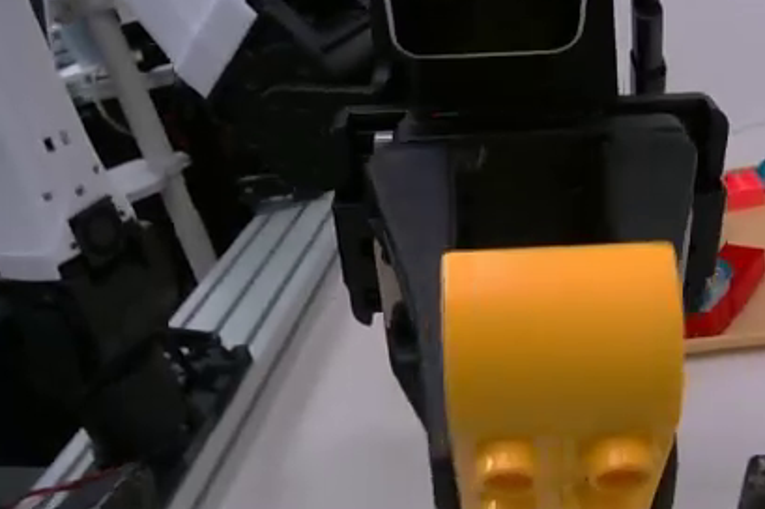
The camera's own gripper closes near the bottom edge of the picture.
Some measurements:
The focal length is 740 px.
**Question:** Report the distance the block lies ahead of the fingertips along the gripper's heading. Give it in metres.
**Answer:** ~0.008 metres

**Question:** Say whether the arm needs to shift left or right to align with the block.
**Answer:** right

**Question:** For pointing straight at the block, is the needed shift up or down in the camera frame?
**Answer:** up

